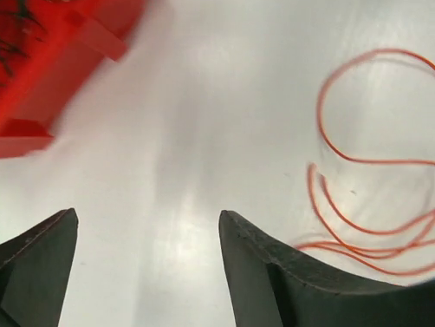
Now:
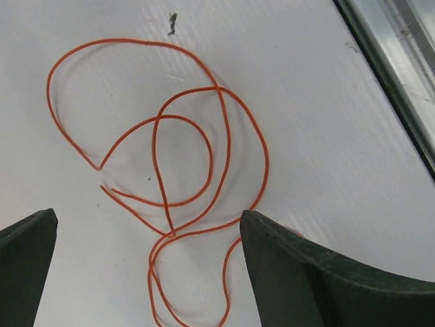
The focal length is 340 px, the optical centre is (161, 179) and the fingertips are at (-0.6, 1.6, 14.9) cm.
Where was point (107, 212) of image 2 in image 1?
[288, 185]
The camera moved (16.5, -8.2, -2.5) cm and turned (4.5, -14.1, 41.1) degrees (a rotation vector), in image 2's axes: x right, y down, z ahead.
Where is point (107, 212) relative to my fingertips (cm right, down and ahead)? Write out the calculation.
Same point in image 1: (288, 185)
Lens distortion: small
Corrected for the turn = (288, 185) rotated by (-4.5, 14.1, -41.1) degrees = (364, 85)
Disparity in x = 364 - 107 = 257 px
Pixels from centre = 364 - 161 = 203 px
Depth = (focal length × move right - pixels from centre × move ahead) / disparity = (340 × 16.5 - 203 × (-2.5)) / 257 = (5610 - (-507.5)) / 257 = 6117.5 / 257 = 23.8 cm
Right of the camera = (x - centre x) × depth / focal length = (107 - 161) × 23.8 / 340 = -3.8 cm
Down from the camera = (y - centre y) × depth / focal length = (212 - 179) × 23.8 / 340 = 2.3 cm
Offset = (right, down, depth) - fingertips = (-3.8, 2.3, 23.8) - (-0.6, 1.6, 14.9) = (-3.2, 0.7, 8.9) cm
Between the fingers? no
